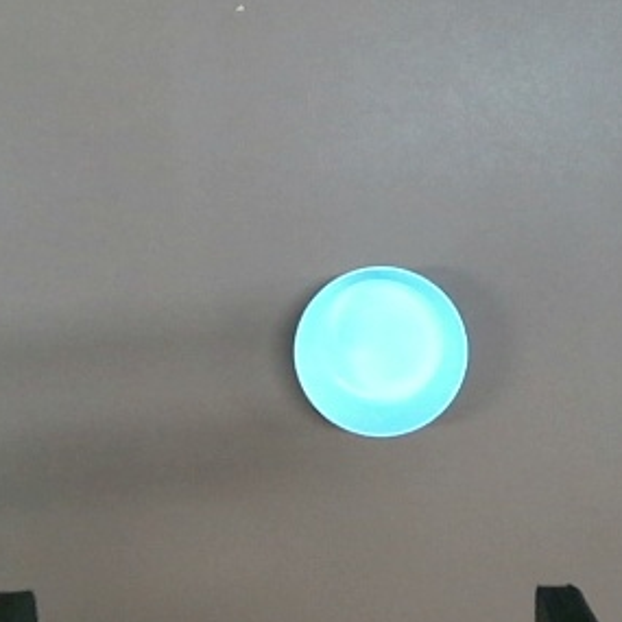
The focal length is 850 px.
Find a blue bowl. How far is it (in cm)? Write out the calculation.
Pixel: (378, 337)
Endpoints: (295, 351), (468, 351)
Span in the image = 468 - 295 = 173 px
Real span: about 12.3 cm
Distance from the camera = focal length * real span / span in the image = 850 * 12.3 / 173 = 60.4 cm
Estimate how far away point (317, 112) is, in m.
0.61
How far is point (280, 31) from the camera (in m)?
0.60
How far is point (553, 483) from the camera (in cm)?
64.0
